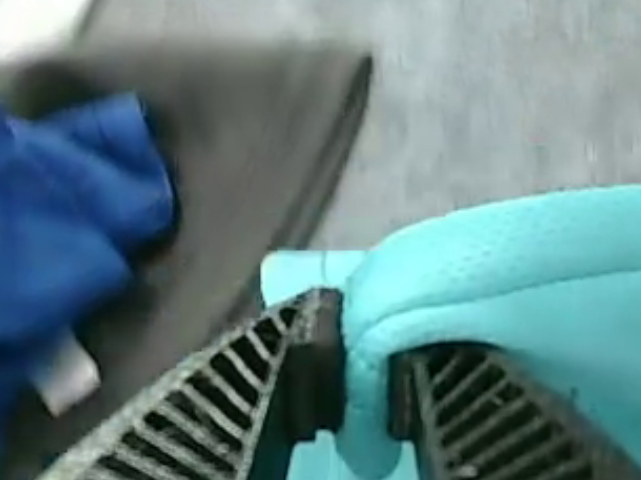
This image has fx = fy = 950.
between point column 240, row 436 and point column 343, row 327 which is further from camera
point column 343, row 327
